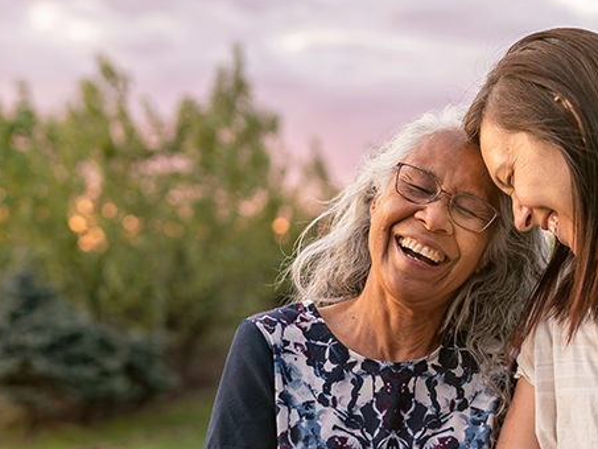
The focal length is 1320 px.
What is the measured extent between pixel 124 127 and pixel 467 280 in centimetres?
1731

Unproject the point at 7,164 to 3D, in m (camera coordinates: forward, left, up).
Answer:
(18.65, 4.03, 0.83)

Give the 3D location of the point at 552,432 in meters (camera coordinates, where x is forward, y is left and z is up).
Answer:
(2.19, -0.43, -0.35)

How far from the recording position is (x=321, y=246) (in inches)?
110

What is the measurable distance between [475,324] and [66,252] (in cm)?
1633

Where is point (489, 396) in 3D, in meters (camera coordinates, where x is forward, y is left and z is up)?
(2.52, -0.37, -0.33)

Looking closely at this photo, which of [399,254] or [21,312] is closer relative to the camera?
[399,254]

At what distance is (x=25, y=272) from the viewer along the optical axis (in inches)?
662

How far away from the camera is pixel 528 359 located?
2.23m

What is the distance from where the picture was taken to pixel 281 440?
8.15 ft

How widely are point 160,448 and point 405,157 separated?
12942 mm

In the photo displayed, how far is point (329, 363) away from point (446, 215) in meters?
0.37

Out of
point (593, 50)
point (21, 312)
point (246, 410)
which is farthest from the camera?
point (21, 312)

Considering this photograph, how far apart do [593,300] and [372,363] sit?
659 mm

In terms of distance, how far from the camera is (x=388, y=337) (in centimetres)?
260

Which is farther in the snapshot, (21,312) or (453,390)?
(21,312)

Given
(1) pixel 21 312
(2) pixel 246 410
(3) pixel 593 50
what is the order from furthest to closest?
1. (1) pixel 21 312
2. (2) pixel 246 410
3. (3) pixel 593 50

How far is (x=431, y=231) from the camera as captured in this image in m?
2.49

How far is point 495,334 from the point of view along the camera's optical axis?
2.59 m

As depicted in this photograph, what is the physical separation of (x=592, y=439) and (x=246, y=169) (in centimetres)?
1850

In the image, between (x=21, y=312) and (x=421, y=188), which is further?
(x=21, y=312)

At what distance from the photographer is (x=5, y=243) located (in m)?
18.5

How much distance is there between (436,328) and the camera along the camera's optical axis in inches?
103
